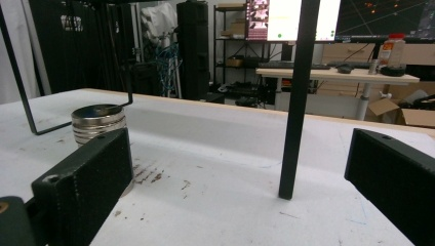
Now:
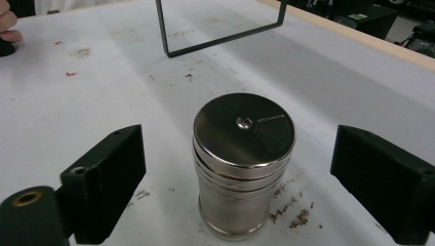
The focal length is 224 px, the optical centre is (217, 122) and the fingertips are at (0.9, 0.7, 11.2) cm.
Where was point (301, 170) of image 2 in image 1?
[154, 160]
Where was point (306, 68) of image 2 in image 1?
[152, 119]
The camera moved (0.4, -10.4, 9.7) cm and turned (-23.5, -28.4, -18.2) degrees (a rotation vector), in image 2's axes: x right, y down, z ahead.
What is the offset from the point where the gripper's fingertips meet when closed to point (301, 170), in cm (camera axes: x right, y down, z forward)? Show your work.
Same point in image 1: (154, 160)
Lens distortion: small
Without the rotation = (154, 160) rotated by (23.5, 28.4, 18.2) degrees = (273, 63)
Shift in y = 63 − 170 = -107 px
Pixels from centre = 63 − 122 = -59 px
Depth = (focal length × move down − pixels from centre × move ahead) / shift = (224 × (-10.4) − (-59) × 9.7) / (-107) = (-2329.6 − (-572.3)) / (-107) = -1757.3 / (-107) = 16.4 cm
Right of the camera = (x − centre x) × depth / focal length = (301 − 217) × 16.4 / 224 = 6.1 cm
Down from the camera = (y − centre y) × depth / focal length = (170 − 122) × 16.4 / 224 = 3.5 cm
Offset = (right, down, depth) − fingertips = (6.1, 3.5, 16.4) − (0.9, 0.7, 11.2) = (5.2, 2.8, 5.2) cm
Is that point where the fingertips would close? no
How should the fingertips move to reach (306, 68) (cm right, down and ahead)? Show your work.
Same point in image 1: (152, 119)
Lens distortion: small
Without the rotation = (152, 119) rotated by (23.5, 28.4, 18.2) degrees = (285, 17)
Shift in y = 17 − 68 = -51 px
Pixels from centre = 17 − 122 = -105 px
Depth = (focal length × move down − pixels from centre × move ahead) / shift = (224 × (-10.4) − (-105) × 9.7) / (-51) = (-2329.6 − (-1018.5)) / (-51) = -1311.1 / (-51) = 25.7 cm
Right of the camera = (x − centre x) × depth / focal length = (306 − 217) × 25.7 / 224 = 10.2 cm
Down from the camera = (y − centre y) × depth / focal length = (68 − 122) × 25.7 / 224 = -6.2 cm
Offset = (right, down, depth) − fingertips = (10.2, -6.2, 25.7) − (0.9, 0.7, 11.2) = (9.3, -6.9, 14.5) cm
Is that point where the fingertips would close? no
